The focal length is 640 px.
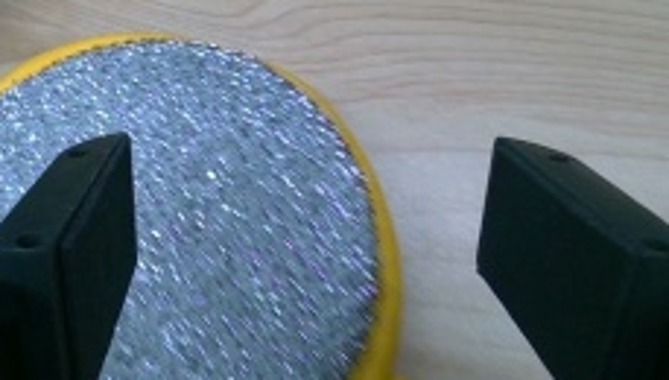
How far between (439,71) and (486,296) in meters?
0.061

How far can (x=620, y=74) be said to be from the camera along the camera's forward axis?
0.570 ft

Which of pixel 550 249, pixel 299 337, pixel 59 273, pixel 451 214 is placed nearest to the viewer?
pixel 59 273

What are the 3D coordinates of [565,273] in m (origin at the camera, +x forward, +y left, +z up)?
(0.084, -0.028, -0.010)

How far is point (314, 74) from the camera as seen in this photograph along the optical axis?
17.5 centimetres

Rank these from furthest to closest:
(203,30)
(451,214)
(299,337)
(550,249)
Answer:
1. (203,30)
2. (451,214)
3. (299,337)
4. (550,249)

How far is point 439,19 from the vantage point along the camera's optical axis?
18.1 centimetres

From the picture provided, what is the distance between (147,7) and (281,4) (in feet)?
0.134

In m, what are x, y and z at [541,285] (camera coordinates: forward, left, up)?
(0.089, -0.027, -0.012)

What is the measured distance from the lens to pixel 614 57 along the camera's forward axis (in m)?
0.176

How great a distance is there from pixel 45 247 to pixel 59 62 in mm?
97

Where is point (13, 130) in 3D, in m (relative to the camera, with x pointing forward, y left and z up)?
(0.137, 0.073, 0.014)

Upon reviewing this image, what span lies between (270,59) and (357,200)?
62mm

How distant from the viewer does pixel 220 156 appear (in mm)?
137

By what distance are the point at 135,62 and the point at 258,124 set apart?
0.112ft

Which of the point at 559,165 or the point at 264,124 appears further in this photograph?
the point at 264,124

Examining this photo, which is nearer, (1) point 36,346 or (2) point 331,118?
(1) point 36,346

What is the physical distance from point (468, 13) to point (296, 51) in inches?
1.95

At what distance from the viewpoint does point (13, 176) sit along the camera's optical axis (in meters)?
0.132

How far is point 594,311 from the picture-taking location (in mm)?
78

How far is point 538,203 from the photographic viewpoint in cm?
9.0

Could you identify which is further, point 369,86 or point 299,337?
point 369,86

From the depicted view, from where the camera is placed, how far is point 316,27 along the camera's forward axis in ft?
0.594
